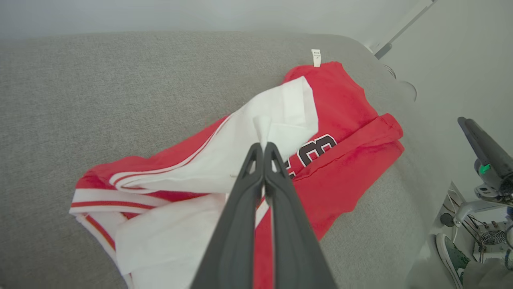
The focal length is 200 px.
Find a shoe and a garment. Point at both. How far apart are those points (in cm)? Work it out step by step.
Shoe: at (453, 257), depth ~ 58.2 cm
Garment: at (353, 147), depth ~ 24.6 cm
Offset in the image plane ~ 62.0 cm
Depth offset = 58.2 - 24.6 = 33.6 cm
Distance = sqrt(offset in the image plane**2 + depth offset**2) = sqrt(62.0**2 + 33.6**2) = 70.5 cm
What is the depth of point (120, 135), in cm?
15.9
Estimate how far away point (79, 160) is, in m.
0.141
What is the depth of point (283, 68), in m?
0.277
